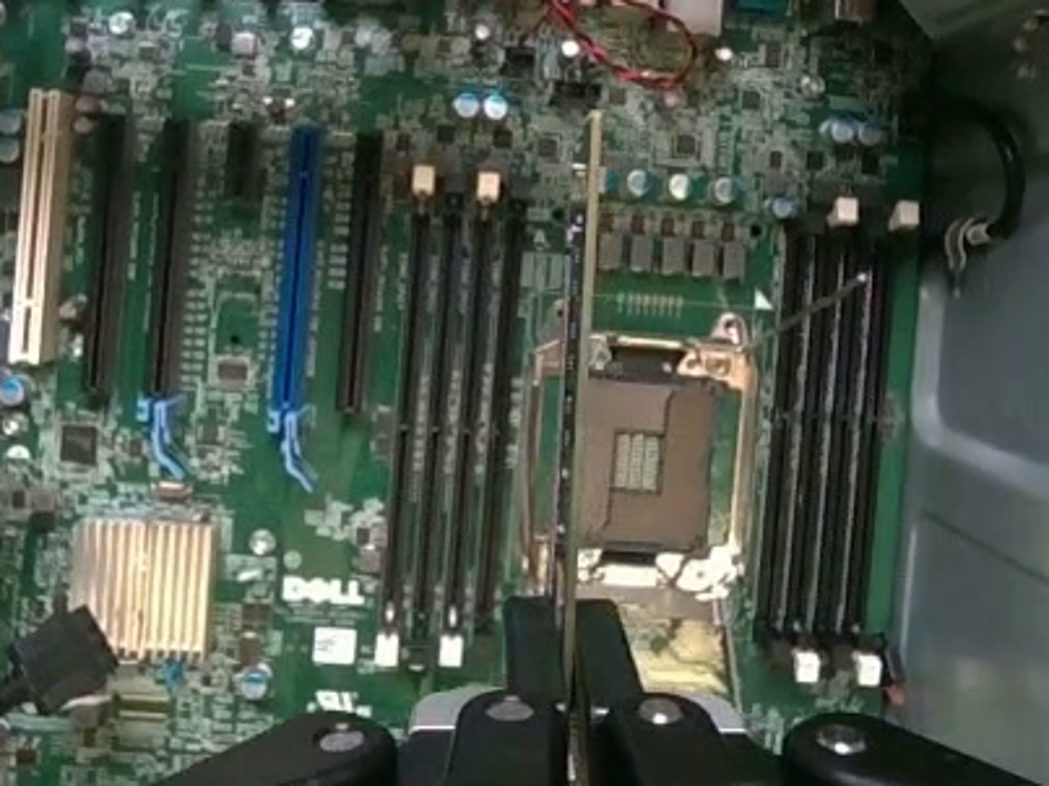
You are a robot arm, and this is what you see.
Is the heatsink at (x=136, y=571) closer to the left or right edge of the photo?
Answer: Left.
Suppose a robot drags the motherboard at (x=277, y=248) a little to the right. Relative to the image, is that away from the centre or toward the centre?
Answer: Toward the centre.
